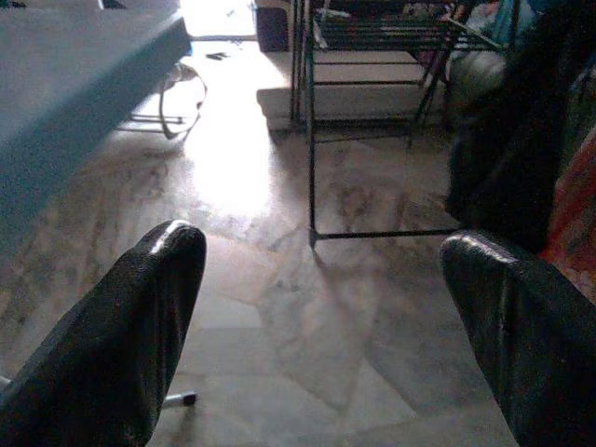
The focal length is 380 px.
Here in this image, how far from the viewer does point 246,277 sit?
1.06 meters

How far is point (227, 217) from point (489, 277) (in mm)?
1217

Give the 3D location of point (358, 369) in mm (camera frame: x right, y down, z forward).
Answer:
(130, 332, 865)

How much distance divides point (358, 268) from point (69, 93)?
0.94 metres

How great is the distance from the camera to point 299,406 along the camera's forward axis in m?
0.80

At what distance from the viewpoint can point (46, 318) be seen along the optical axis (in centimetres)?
93.5

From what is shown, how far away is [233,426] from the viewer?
0.77 m

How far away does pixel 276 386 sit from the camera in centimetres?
83.0

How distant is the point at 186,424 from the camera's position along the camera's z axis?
0.77 m

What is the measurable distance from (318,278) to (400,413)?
15.59 inches

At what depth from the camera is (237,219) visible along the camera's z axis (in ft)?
4.14

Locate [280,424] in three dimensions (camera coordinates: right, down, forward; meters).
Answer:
(-0.041, 0.409, 0.774)

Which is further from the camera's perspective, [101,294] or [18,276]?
[18,276]

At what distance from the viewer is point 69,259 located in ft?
3.60

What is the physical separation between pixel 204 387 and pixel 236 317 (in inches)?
7.38

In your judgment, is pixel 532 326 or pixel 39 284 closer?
pixel 532 326

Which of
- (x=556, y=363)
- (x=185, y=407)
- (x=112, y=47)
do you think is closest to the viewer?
(x=556, y=363)

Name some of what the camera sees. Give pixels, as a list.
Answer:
- rack (309,140)
